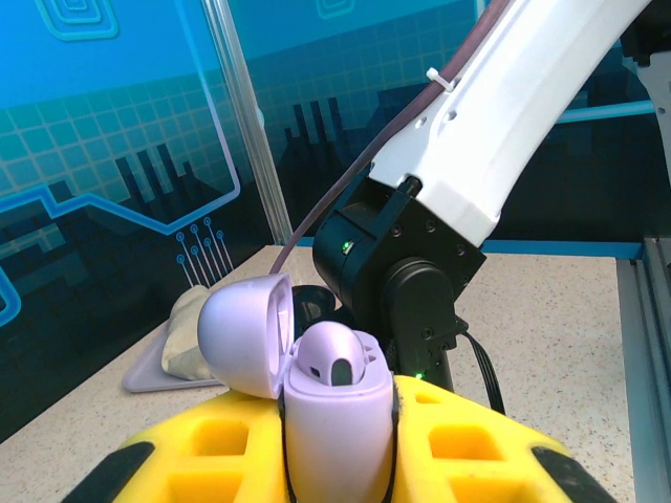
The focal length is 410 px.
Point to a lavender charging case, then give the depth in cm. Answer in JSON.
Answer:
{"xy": [336, 440], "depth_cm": 6.7}

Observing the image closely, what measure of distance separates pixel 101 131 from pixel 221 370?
71.5cm

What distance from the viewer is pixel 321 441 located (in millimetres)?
68

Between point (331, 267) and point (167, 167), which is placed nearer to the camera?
point (331, 267)

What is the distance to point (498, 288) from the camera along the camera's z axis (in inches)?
24.13

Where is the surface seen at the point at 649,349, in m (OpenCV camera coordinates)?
(0.357, 0.112, 0.459)

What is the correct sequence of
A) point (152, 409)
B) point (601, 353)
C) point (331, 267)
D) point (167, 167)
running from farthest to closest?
1. point (167, 167)
2. point (152, 409)
3. point (601, 353)
4. point (331, 267)

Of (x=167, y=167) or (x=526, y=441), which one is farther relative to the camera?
(x=167, y=167)

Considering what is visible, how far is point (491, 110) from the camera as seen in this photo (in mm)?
189

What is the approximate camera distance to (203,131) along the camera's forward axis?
0.82 meters

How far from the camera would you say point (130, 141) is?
2.284ft

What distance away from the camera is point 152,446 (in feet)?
0.20

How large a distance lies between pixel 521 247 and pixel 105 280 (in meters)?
0.72

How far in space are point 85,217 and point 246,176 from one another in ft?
1.21

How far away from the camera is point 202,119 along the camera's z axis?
823mm

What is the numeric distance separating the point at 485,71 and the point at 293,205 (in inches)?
32.02

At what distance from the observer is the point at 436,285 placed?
7.11 inches

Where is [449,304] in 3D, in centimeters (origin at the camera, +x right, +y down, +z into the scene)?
(5.2, 2.5, 18.7)
